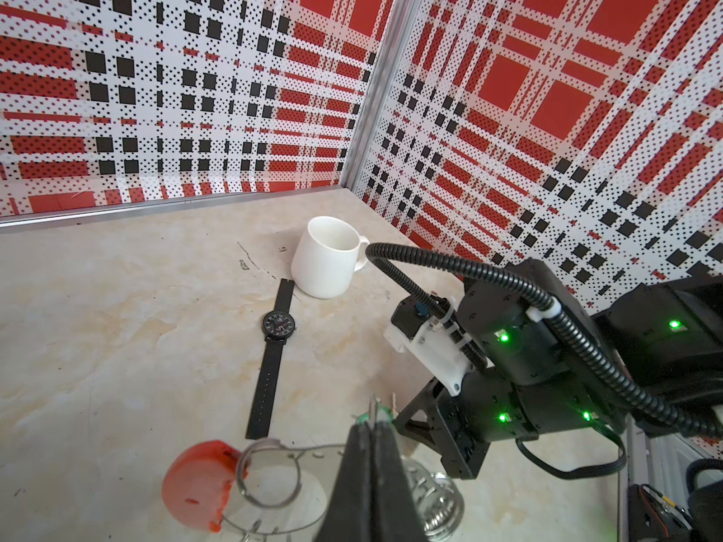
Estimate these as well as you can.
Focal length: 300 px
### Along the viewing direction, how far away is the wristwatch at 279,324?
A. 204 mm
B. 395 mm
B

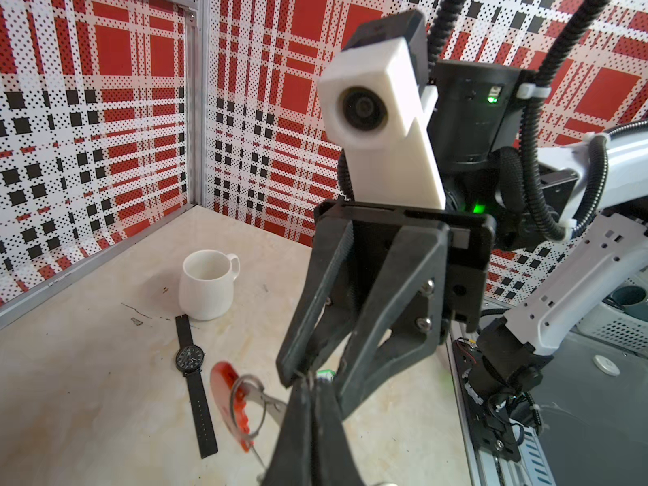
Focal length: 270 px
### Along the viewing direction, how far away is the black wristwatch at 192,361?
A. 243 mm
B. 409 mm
B

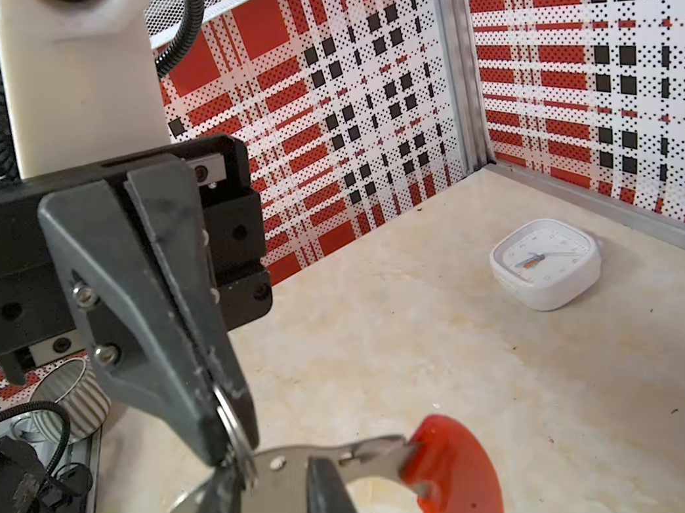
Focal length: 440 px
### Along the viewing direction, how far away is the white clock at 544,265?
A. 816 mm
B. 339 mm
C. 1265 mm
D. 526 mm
D

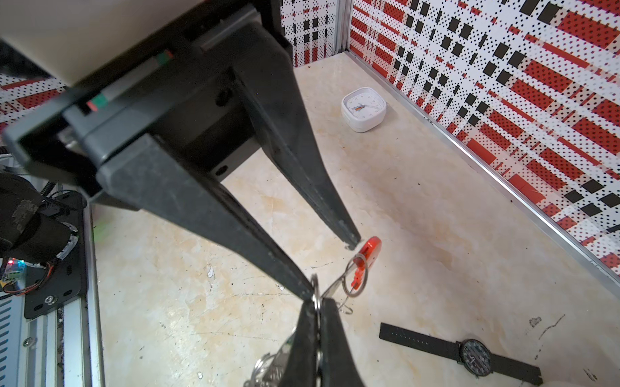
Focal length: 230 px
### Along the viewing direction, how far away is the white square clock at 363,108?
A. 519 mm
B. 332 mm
A

